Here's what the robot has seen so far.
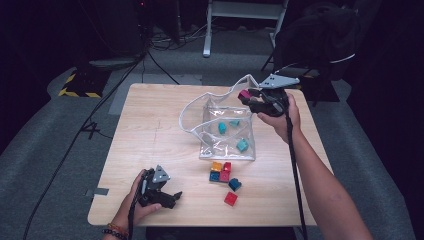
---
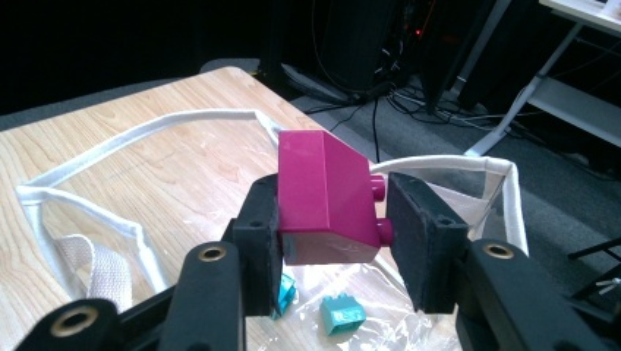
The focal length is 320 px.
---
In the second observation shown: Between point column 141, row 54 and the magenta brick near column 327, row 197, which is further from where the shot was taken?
Point column 141, row 54.

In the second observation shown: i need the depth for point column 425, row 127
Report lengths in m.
1.79 m.

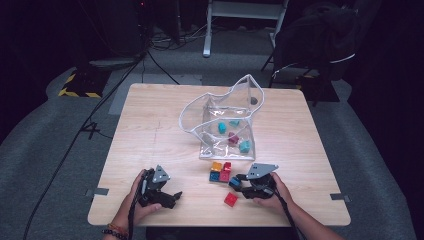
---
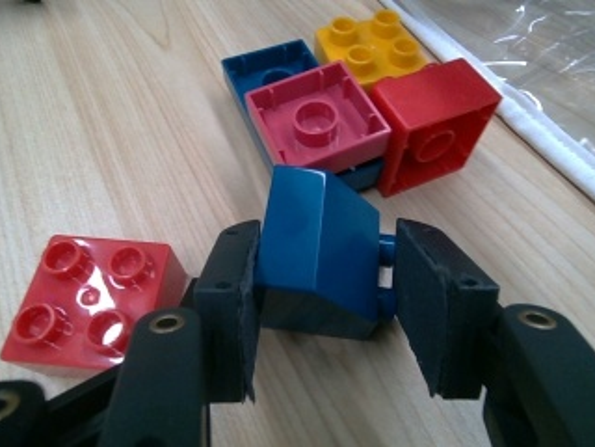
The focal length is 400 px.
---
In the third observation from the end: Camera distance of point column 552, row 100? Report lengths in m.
1.59 m.

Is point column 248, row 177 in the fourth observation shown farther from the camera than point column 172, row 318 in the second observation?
Yes.

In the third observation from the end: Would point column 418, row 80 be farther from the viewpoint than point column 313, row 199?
Yes.

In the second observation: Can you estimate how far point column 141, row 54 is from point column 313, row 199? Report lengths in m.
1.47 m.

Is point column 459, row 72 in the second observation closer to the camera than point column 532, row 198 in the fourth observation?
No.

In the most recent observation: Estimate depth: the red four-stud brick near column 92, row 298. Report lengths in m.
0.09 m.

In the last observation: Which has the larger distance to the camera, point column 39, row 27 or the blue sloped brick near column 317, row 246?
Point column 39, row 27.

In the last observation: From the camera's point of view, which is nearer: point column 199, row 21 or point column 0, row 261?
Point column 0, row 261.

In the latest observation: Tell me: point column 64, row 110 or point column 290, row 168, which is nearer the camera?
Point column 290, row 168.

